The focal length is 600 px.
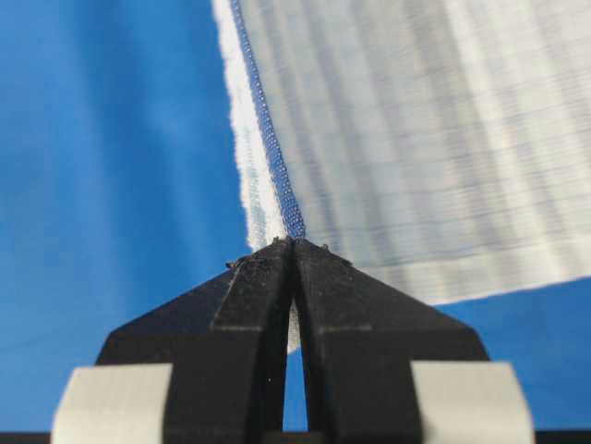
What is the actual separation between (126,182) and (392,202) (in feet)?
0.397

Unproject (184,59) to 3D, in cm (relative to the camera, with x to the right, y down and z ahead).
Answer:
(-5.0, -8.0, 27.9)

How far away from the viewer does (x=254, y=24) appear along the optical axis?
28.0cm

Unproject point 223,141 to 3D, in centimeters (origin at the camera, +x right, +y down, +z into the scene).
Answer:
(-3.1, -4.1, 27.2)

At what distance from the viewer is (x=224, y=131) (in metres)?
0.272

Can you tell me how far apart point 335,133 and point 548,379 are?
13.7 cm

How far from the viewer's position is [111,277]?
27.1cm

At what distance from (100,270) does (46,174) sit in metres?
0.053

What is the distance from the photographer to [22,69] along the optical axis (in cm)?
28.8

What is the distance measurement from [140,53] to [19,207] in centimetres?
9.2

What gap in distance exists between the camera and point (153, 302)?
267 millimetres

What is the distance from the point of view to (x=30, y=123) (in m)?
0.285

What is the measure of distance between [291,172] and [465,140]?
0.077 meters

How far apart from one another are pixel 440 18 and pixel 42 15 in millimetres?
188

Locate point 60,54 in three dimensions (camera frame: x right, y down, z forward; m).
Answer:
(-0.110, -0.085, 0.287)

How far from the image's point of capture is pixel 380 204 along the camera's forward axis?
0.263 meters

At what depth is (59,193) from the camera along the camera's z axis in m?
0.279

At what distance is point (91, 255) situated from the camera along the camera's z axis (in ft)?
0.899
